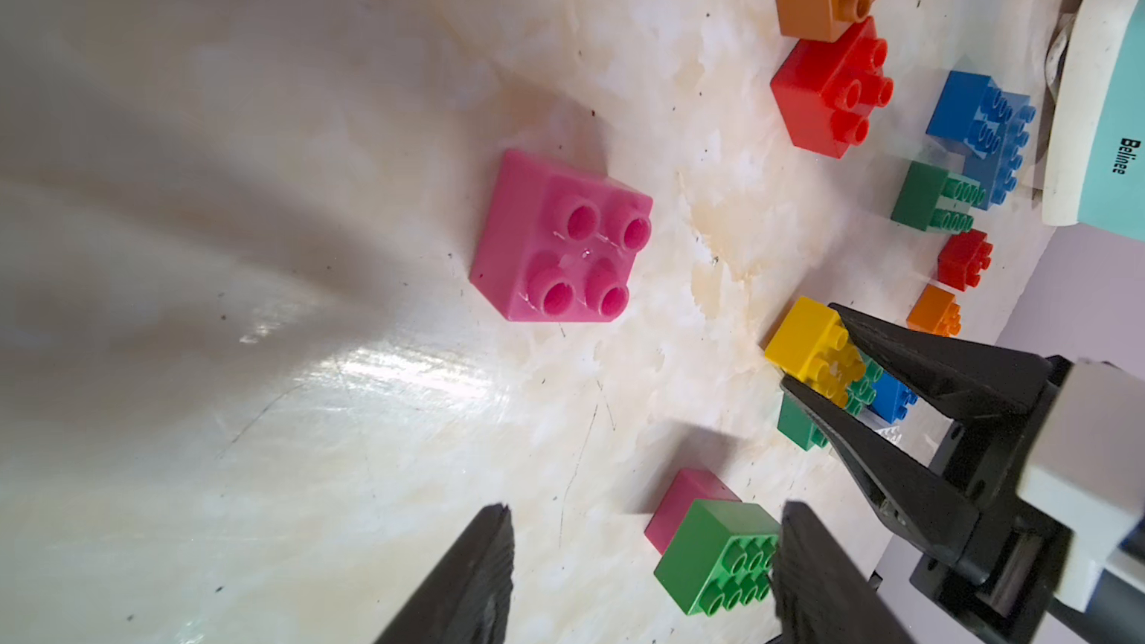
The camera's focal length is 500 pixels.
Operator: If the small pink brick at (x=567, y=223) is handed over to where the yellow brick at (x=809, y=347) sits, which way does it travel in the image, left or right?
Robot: right
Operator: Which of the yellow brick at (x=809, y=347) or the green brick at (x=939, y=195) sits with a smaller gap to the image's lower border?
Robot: the yellow brick
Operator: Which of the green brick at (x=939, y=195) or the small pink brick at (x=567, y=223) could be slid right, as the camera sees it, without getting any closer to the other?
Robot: the green brick
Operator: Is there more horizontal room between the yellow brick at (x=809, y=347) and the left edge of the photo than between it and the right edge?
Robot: yes
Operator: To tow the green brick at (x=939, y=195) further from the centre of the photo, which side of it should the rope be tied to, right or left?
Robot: right
